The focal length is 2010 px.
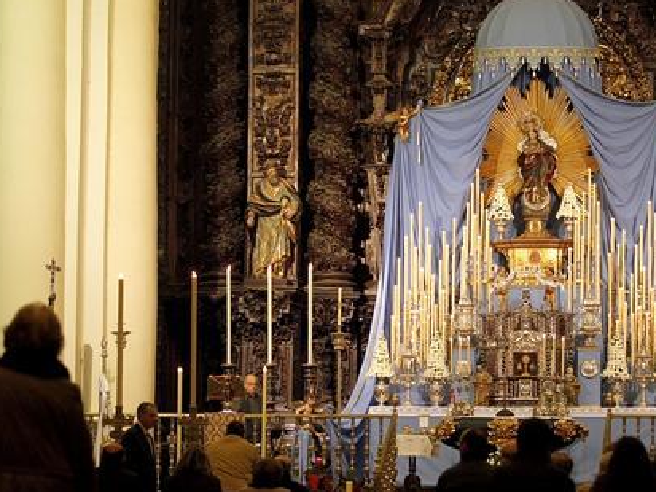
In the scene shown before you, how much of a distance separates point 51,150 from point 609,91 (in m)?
8.94

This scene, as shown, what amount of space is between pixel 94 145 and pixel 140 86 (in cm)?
109

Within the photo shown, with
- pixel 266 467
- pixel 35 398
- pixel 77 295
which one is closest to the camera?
pixel 35 398

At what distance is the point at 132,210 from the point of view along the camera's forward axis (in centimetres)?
2311

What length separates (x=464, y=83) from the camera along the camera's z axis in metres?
25.8

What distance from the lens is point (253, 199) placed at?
2480 centimetres

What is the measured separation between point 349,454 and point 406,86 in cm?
597

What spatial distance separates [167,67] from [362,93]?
8.28ft

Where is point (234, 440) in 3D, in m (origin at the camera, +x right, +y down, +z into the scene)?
(-0.72, 1.51, 15.65)

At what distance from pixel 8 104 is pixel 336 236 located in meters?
6.92

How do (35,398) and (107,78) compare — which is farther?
(107,78)

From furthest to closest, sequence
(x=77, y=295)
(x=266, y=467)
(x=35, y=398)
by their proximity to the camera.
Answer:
(x=77, y=295)
(x=266, y=467)
(x=35, y=398)

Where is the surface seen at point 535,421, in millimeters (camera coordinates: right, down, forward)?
(1087, 916, 10487)

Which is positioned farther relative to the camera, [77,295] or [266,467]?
[77,295]

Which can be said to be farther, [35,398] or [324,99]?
[324,99]

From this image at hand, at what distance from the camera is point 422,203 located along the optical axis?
2390 cm

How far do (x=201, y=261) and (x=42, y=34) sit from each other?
6.82 metres

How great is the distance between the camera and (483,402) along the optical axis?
73.1ft

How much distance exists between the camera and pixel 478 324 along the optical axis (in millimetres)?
22777

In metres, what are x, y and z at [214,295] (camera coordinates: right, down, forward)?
(-1.41, 0.61, 24.99)

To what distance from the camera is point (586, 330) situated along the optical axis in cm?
2230

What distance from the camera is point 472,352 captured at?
22607 mm

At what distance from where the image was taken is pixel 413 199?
2397 centimetres
